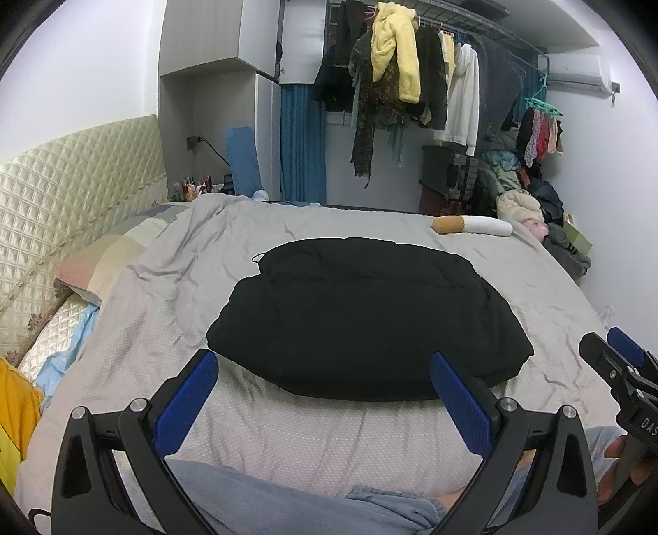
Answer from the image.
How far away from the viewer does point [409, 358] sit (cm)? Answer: 32.4 cm
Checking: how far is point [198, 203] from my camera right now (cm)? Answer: 86.9 cm
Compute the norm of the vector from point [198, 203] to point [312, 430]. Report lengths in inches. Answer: 34.6 in
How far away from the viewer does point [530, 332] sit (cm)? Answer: 47.6 cm
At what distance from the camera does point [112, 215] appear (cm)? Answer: 74.0 cm
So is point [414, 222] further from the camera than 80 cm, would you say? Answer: yes
